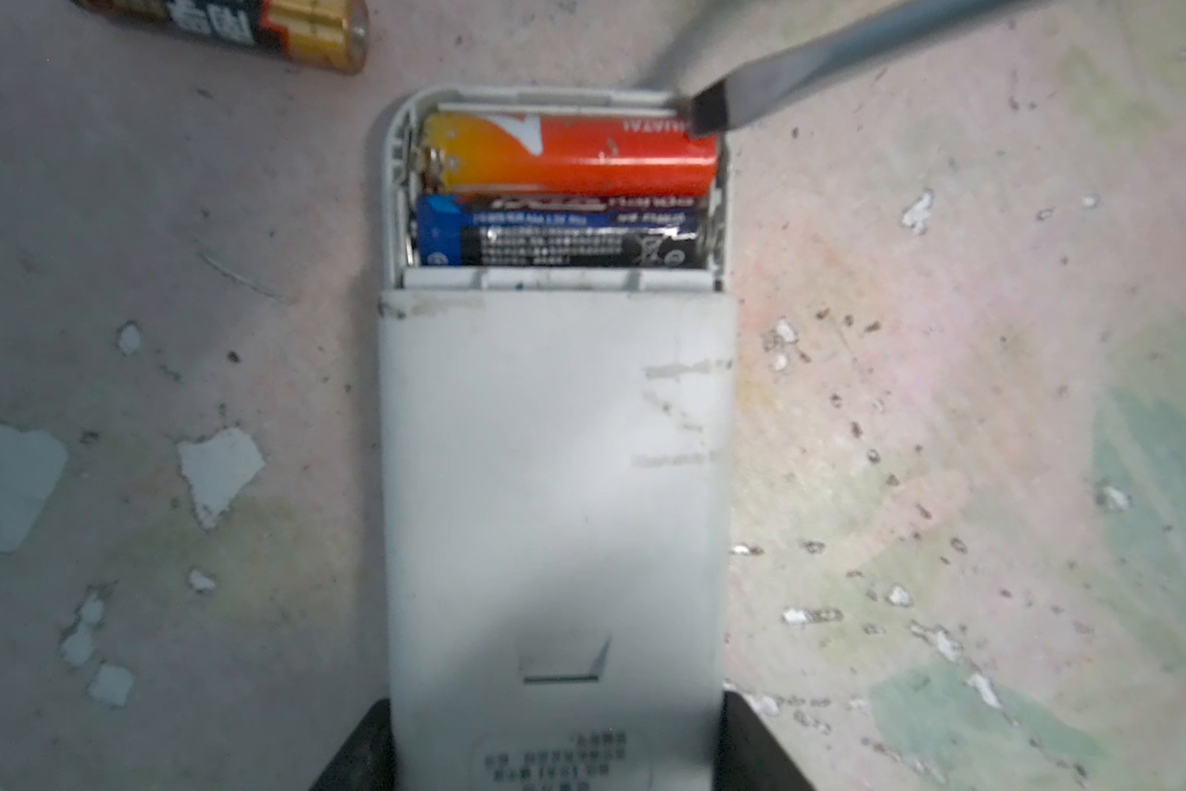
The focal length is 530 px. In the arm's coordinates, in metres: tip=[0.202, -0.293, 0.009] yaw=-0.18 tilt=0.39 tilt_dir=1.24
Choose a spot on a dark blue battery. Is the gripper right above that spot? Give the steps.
Dark blue battery: at (544, 229)
Going straight down, the gripper lands at: (548, 719)
Error right in the picture: about -0.001 m
Error up in the picture: about 0.076 m
Picture right, in the arm's axes = (cos(yaw), sin(yaw)) = (cos(-0.18), sin(-0.18)) = (0.984, -0.179)
Picture up, in the arm's axes = (-sin(yaw), cos(yaw)) = (0.179, 0.984)
Move = error right * picture right + error up * picture up = -0.001 * (0.984, -0.179) + 0.076 * (0.179, 0.984) = (0.013, 0.075) m
Goal = tip + move = (0.202, -0.293) + (0.013, 0.075) = (0.215, -0.218) m
Length of the move = sqrt(0.013^2 + 0.075^2) = 0.076 m
Lined up (within 0.02 m)? 0.076 >= 0.02, so no
